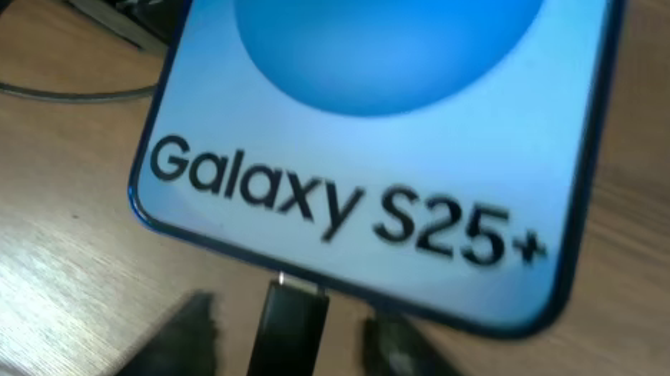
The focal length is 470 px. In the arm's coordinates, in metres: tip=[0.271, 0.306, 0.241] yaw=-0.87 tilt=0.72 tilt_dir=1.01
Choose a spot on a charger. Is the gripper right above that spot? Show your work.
Charger: at (291, 326)
Going straight down, the gripper lands at: (292, 315)
Gap right in the image ≈ 0.004 m
Gap up in the image ≈ -0.001 m
Image right, in the arm's axes = (cos(yaw), sin(yaw)) = (cos(-0.87), sin(-0.87)) = (0.645, -0.764)
Image up, in the arm's axes = (-sin(yaw), cos(yaw)) = (0.764, 0.645)
Move = gap right · image right + gap up · image up = 0.004 · (0.645, -0.764) + (-0.001) · (0.764, 0.645) = (0.002, -0.004) m
New position = tip + move = (0.271, 0.306) + (0.002, -0.004) = (0.273, 0.302) m
Length of the move = √(0.002² + (-0.004)²) = 0.004 m
Lined up (within 0.02 m)? 0.004 < 0.02, so yes
